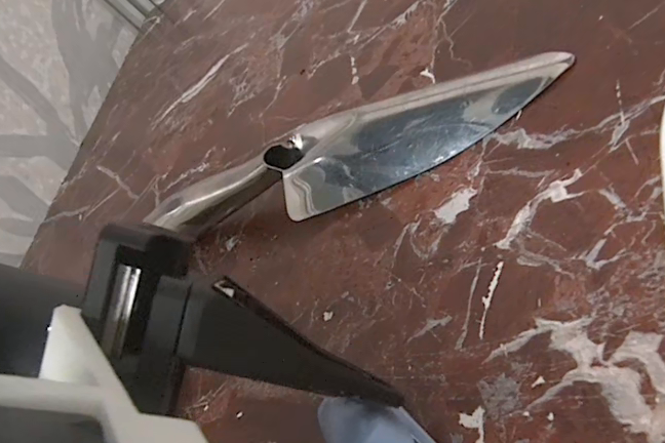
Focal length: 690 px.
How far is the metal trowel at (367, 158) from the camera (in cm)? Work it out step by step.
True size ~ 4.2 cm
Edge pixels: (349, 110), (380, 191)
Size in the image = sqrt((380 - 349)**2 + (191 - 110)**2) = 87 px
Depth = focal length * true size / size in the image = 690 * 4.2 / 87 = 33.3 cm
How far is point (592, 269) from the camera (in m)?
0.249
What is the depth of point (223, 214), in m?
0.427
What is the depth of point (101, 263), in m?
0.195
